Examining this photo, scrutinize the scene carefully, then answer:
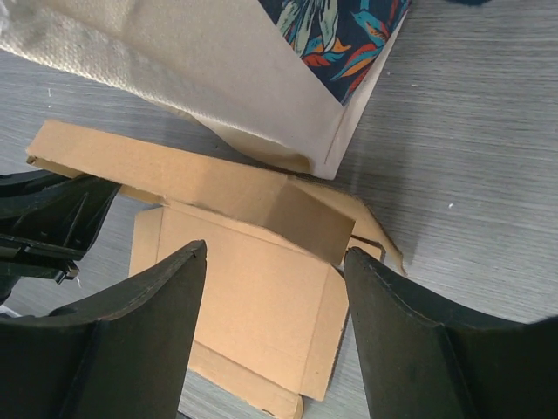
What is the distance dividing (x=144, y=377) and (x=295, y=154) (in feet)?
0.606

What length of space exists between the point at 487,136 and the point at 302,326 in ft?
0.687

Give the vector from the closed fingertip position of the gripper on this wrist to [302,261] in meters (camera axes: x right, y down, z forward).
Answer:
(0.022, 0.028, 0.150)

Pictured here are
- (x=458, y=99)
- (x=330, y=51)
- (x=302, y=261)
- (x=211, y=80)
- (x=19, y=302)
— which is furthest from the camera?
(x=19, y=302)

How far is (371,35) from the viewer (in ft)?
0.698

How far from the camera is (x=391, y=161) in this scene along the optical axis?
25.8cm

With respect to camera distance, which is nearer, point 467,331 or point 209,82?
point 467,331

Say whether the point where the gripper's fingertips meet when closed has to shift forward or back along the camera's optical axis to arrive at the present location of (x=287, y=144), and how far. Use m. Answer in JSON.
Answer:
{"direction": "forward", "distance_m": 0.033}

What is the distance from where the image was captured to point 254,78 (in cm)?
15.3

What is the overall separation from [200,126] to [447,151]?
22.0 cm

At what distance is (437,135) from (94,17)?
0.223m

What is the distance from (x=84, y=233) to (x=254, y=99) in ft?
0.690

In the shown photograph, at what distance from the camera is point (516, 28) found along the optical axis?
0.708ft

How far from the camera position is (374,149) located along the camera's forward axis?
0.263 m

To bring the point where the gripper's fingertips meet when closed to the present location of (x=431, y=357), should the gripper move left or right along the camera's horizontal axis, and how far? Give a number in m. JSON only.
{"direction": "right", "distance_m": 0.031}

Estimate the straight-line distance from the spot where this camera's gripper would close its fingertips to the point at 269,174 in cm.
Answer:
4.6

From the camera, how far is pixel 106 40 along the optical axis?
9.2 centimetres

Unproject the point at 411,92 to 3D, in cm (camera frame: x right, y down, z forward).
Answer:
(9.6, -8.5, 24.7)

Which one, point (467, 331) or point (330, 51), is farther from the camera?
point (330, 51)

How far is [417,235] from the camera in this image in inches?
10.06

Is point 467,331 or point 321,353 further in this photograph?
point 321,353

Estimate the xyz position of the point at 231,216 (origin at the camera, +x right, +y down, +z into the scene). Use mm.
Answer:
(-25, 4, 176)

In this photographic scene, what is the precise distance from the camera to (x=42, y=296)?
1.591 ft

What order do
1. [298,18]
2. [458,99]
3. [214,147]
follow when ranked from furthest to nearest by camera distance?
[214,147], [458,99], [298,18]

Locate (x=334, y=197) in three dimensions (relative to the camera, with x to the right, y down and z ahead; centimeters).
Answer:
(2.9, -0.6, 18.3)

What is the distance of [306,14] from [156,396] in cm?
16.4

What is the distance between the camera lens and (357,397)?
0.289m
